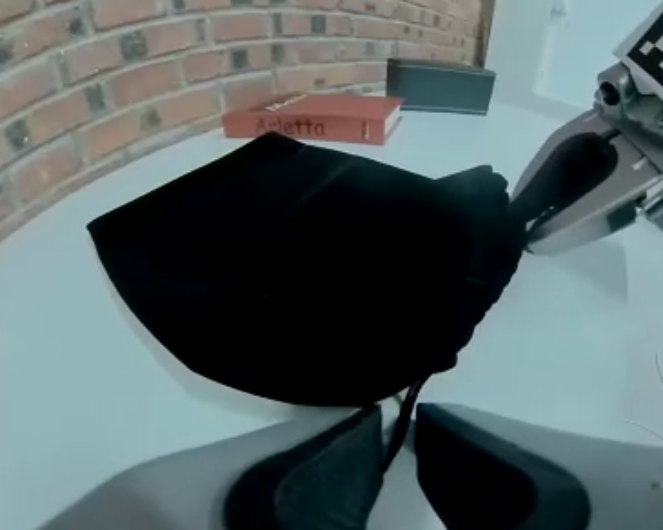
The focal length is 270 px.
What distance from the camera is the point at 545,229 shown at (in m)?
0.151

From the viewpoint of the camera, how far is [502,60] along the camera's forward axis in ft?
2.932

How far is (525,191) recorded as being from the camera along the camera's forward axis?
7.21 inches

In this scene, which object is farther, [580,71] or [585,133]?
[580,71]

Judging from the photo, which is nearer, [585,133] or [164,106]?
[585,133]

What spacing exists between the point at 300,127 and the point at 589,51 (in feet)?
4.117

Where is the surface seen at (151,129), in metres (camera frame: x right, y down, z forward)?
(-0.298, -0.215, 0.400)

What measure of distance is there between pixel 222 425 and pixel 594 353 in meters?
0.200

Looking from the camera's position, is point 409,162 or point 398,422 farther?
point 409,162

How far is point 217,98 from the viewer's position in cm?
45.0

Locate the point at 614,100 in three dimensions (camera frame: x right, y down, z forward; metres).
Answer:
(0.185, -0.119, 0.109)

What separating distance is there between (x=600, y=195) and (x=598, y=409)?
0.431 feet

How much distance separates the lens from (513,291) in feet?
0.489

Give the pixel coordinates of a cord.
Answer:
[405,409]

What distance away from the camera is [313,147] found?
0.313m

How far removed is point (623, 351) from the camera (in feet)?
0.337

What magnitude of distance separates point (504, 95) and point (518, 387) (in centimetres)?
138.5

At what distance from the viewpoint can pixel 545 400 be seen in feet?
0.320
